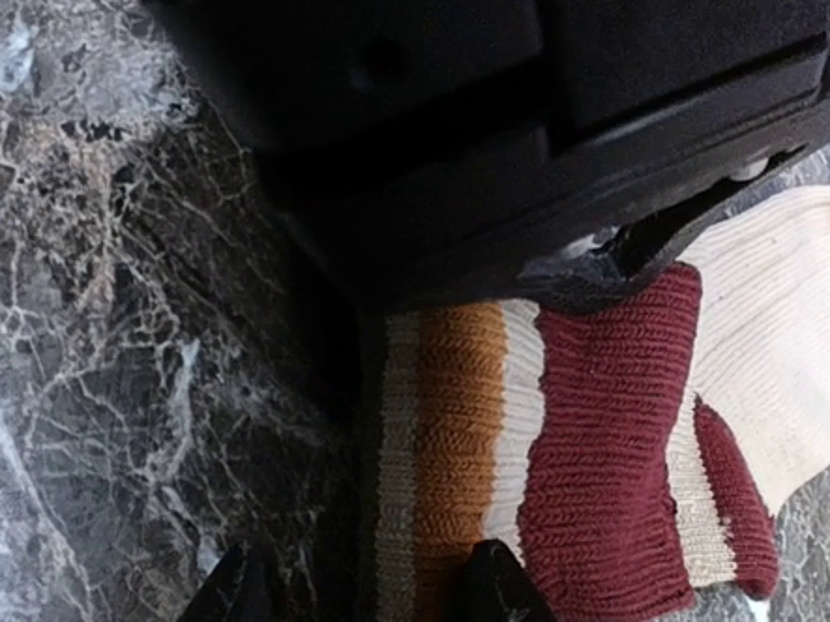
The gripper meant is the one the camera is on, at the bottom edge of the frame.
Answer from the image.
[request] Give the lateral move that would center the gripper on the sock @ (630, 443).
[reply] Right by 0.050 m.
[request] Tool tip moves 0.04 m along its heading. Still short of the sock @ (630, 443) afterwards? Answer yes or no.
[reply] No.
